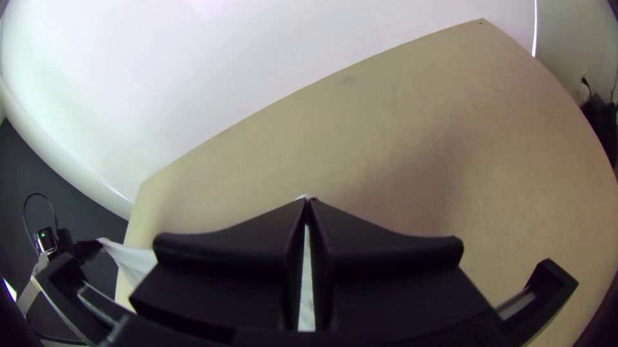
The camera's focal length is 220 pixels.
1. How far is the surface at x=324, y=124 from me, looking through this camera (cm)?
Its depth is about 32.8 centimetres.
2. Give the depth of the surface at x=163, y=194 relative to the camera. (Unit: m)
Roughly 0.528 metres.
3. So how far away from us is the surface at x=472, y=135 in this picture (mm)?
Maybe 191 millimetres.
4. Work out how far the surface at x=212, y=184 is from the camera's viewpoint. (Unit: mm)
The surface at x=212, y=184 sits about 404 millimetres away.
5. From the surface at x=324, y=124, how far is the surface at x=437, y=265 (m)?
It comes to 0.297 metres.
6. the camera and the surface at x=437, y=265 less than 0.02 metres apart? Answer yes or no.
no
